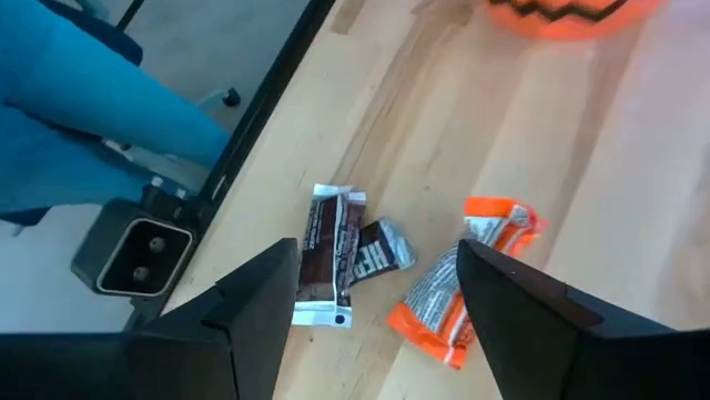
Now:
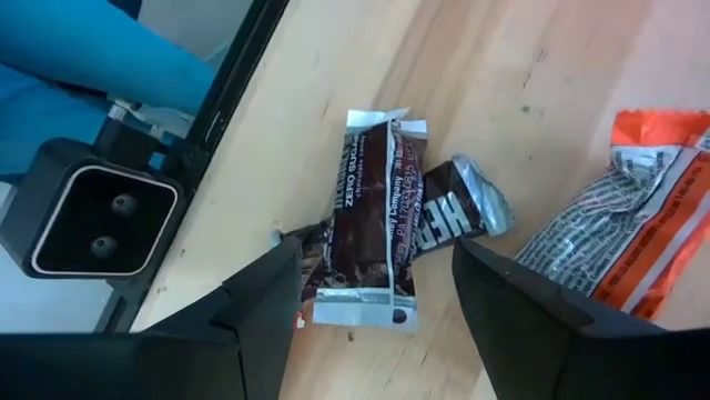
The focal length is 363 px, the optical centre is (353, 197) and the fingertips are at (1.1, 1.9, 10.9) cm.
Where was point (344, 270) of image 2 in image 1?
[306, 290]
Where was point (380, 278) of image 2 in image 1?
[328, 295]
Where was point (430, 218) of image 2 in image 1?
[363, 257]
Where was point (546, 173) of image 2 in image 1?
[437, 230]
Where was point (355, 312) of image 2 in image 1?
[311, 316]
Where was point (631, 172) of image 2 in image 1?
[475, 232]
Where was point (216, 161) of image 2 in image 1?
[220, 214]
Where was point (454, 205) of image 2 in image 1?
[378, 249]
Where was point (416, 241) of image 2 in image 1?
[353, 272]
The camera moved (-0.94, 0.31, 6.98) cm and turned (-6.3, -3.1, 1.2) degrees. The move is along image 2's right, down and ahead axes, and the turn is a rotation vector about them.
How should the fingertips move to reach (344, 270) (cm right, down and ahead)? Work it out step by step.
Same point in image 1: (306, 290)
Lens distortion: small
Corrected for the turn = (306, 290) rotated by (6.3, 3.1, -1.2) degrees = (328, 249)
Shift in y = 249 − 270 = -21 px
Pixels from centre = 249 − 197 = 52 px
Depth = (focal length × move down − pixels from centre × move ahead) / shift = (363 × 0.31 − 52 × 6.98) / (-21) = (112.53 − 362.96) / (-21) = -250.43 / (-21) = 11.9 cm
Right of the camera = (x − centre x) × depth / focal length = (344 − 353) × 11.9 / 363 = -0.3 cm
Down from the camera = (y − centre y) × depth / focal length = (270 − 197) × 11.9 / 363 = 2.4 cm
Offset = (right, down, depth) − fingertips = (-0.3, 2.4, 11.9) − (1.1, 1.9, 10.9) = (-1.4, 0.5, 1.0) cm
If I closed now, would that point be between the fingertips? maybe
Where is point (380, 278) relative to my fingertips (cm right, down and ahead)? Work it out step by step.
Same point in image 1: (328, 295)
Lens distortion: small
Corrected for the turn = (328, 295) rotated by (6.3, 3.1, -1.2) degrees = (350, 253)
Shift in x = 350 − 380 = -30 px
Pixels from centre = 350 − 353 = -3 px
Depth = (focal length × move right − pixels from centre × move ahead) / shift = (363 × (-0.94) − (-3) × 6.98) / (-30) = (-341.22 − (-20.94)) / (-30) = -320.28 / (-30) = 10.7 cm
Right of the camera = (x − centre x) × depth / focal length = (380 − 353) × 10.7 / 363 = 0.8 cm
Down from the camera = (y − centre y) × depth / focal length = (278 − 197) × 10.7 / 363 = 2.4 cm
Offset = (right, down, depth) − fingertips = (0.8, 2.4, 10.7) − (1.1, 1.9, 10.9) = (-0.3, 0.5, -0.2) cm
If I closed now, would that point be between the fingertips? yes
